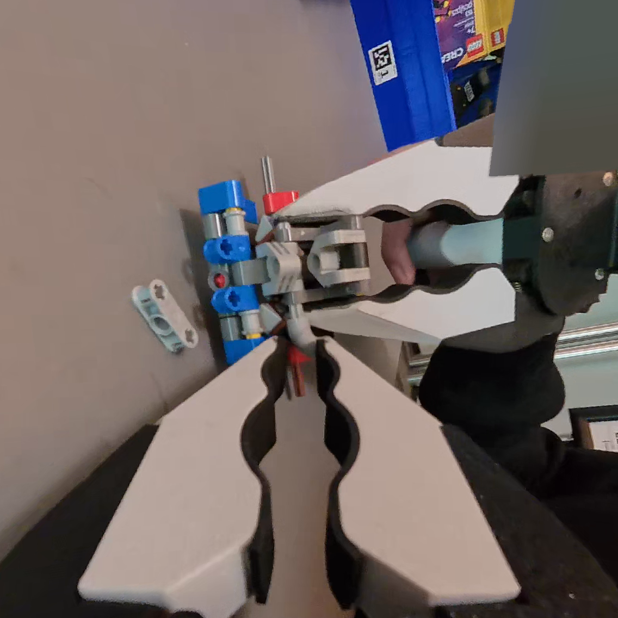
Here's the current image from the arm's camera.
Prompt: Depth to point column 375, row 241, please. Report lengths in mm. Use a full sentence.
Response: The z-distance from the camera to point column 375, row 241 is 409 millimetres.

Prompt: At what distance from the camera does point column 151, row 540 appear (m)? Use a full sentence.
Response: The estimated depth of point column 151, row 540 from the camera is 0.065 metres.

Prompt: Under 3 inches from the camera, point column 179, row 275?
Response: no

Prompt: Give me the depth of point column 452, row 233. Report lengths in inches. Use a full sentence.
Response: Point column 452, row 233 lies at roughly 8.6 inches from the camera.

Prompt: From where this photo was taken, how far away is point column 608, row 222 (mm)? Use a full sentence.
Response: From the lens, point column 608, row 222 is about 211 millimetres away.

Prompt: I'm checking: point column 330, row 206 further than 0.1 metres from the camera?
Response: yes

